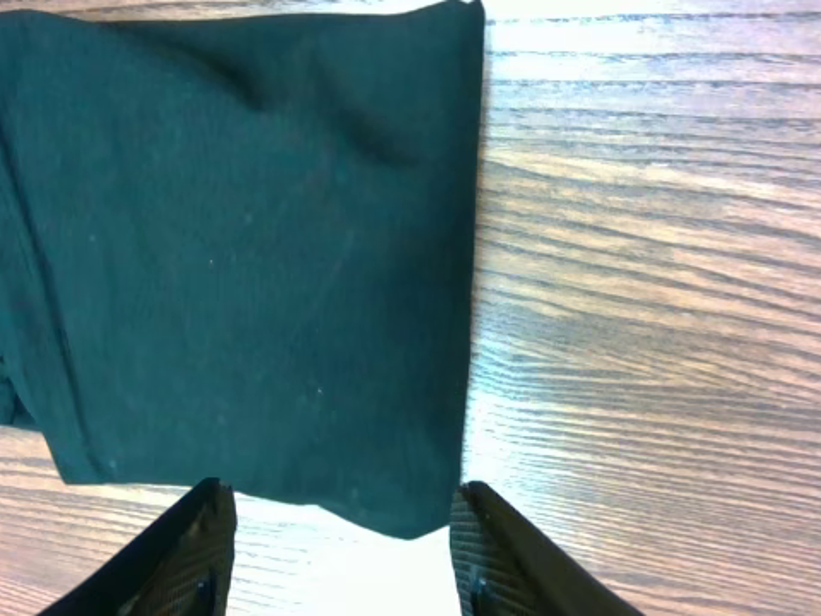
How much more forward travel do the fingers need to be level with the black cloth near <137, 213> (inches)? A rough figure will do. Just the number.
=> 6
to reach the black cloth near <137, 213> do the jaws go right? Yes or no?
=> no
